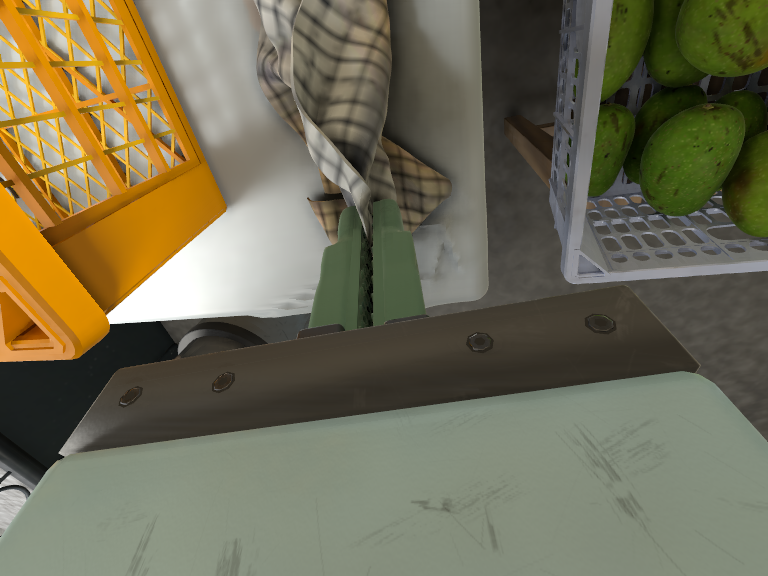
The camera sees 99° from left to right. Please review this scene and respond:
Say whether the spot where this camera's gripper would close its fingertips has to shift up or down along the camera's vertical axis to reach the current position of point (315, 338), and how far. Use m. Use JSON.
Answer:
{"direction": "down", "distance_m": 0.040}

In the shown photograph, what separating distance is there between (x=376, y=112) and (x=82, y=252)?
0.13m

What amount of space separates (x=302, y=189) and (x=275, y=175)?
1.8cm

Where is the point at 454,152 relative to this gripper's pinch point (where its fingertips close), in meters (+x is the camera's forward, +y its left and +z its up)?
(0.030, -0.043, 0.044)

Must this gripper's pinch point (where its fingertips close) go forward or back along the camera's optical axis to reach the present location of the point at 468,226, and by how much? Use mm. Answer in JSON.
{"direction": "forward", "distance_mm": 51}

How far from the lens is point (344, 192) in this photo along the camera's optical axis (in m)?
0.16

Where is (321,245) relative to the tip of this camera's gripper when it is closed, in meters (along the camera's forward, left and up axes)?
(0.076, 0.038, -0.001)

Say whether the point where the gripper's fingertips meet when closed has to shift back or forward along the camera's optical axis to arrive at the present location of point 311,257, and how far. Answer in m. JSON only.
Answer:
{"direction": "forward", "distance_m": 0.083}

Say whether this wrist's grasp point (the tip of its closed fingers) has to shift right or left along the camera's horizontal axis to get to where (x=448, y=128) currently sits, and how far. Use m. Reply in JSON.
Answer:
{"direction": "right", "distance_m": 0.039}

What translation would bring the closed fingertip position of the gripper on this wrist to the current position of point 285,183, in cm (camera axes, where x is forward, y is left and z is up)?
(5.6, 5.6, 3.5)

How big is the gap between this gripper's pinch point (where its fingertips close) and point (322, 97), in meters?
0.05

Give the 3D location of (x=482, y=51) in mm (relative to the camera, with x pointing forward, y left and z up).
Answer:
(742, -221, 530)

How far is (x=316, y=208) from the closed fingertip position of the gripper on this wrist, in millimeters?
63

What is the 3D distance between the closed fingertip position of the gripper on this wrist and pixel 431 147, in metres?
0.06

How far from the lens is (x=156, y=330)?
1399 mm

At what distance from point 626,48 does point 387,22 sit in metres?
0.26

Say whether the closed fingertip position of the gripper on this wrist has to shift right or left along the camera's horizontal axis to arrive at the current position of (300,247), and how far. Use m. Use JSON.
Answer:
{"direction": "left", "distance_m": 0.053}

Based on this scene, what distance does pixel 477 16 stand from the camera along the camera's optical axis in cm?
15.3

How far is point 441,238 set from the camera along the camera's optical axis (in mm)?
206

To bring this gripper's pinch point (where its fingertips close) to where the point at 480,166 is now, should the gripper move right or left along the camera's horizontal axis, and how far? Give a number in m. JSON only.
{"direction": "right", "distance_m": 0.059}
